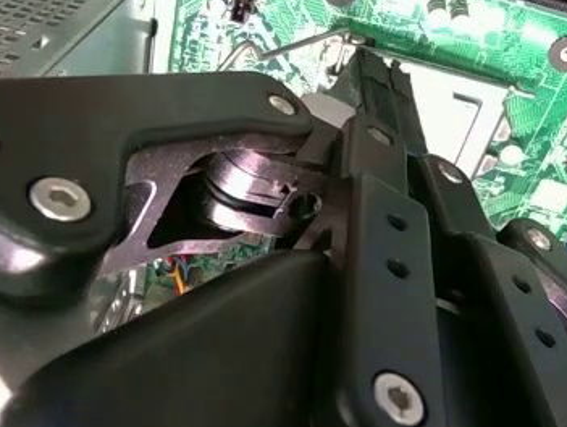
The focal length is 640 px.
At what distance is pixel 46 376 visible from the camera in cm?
6.5

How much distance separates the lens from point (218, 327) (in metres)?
0.078

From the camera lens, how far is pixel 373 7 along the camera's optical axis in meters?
0.199

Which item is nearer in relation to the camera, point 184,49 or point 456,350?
point 456,350

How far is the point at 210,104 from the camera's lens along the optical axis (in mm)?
109

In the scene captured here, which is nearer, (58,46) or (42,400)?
(42,400)

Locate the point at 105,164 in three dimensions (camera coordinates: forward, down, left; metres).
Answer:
(0.085, -0.006, 0.023)

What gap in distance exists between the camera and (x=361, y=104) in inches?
5.68

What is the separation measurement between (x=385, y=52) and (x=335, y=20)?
1.9 cm

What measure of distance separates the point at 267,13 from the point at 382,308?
0.481 ft

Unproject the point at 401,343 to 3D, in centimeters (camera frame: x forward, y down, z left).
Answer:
(7.7, 1.6, -1.4)

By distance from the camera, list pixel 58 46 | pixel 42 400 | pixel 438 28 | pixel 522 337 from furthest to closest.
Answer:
pixel 438 28 → pixel 58 46 → pixel 522 337 → pixel 42 400

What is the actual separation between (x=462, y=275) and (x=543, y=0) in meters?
0.116

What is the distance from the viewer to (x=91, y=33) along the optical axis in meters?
0.168

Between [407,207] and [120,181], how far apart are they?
0.047 metres

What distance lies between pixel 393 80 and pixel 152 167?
0.087 m

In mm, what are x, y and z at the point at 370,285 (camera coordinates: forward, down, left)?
(84, 9, -12)

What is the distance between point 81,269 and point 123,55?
157mm

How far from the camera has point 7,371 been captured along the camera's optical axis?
0.221 feet

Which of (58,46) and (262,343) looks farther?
(58,46)

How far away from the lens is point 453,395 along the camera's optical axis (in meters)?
0.085

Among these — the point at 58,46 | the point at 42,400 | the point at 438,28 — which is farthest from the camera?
the point at 438,28

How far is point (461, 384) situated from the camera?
0.088 metres
